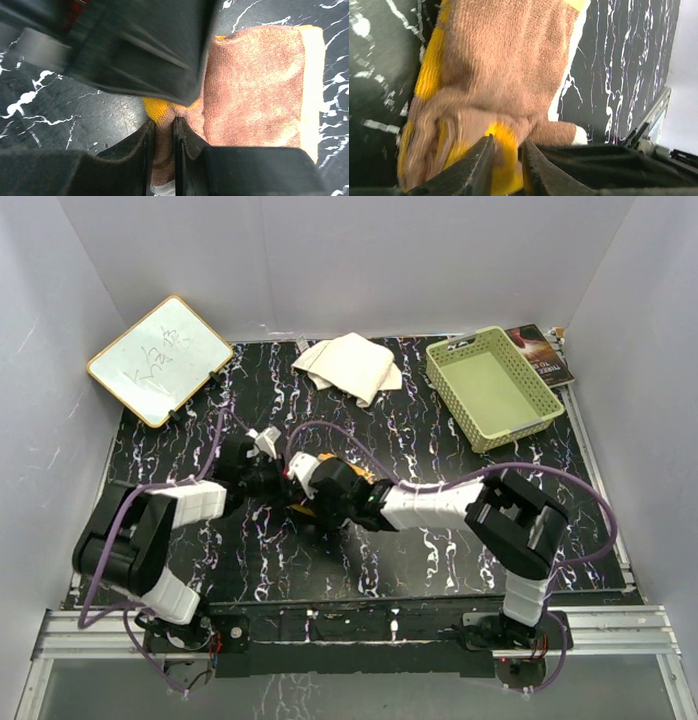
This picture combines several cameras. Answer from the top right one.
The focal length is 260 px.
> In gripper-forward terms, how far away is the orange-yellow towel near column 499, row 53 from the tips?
Around 0.029 m.
